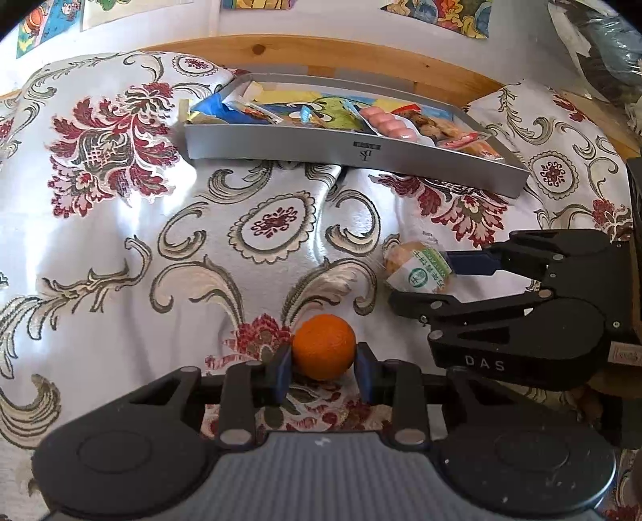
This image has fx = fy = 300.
Depth check: is the spot at pixel 197,216 in front of the spot at pixel 201,258 from the camera's point of view?
no
What is the depth value of the spot at pixel 276,216? I need it in metres. Use a full sentence.
The spot at pixel 276,216 sits 0.218 m from the camera.
Is the spot at pixel 273,274 in front of the spot at pixel 431,315, as seen from the camera?
no
Which one is deeper in the image, the patterned bedspread at 120,249 or the spot at pixel 341,69? Use a full sentence.
In terms of distance to the camera, between the spot at pixel 341,69 and the patterned bedspread at 120,249 the larger belongs to the spot at pixel 341,69.
At what distance from the camera does the spot at pixel 178,243 appear? I need it in metres. Use a full sentence.
The distance from the camera to the spot at pixel 178,243 is 0.205 m.
Between the spot at pixel 201,258 and the spot at pixel 276,216, what's the distance? I need it in metres. Use a full sentence.
The spot at pixel 201,258 and the spot at pixel 276,216 sit about 0.064 m from each other.
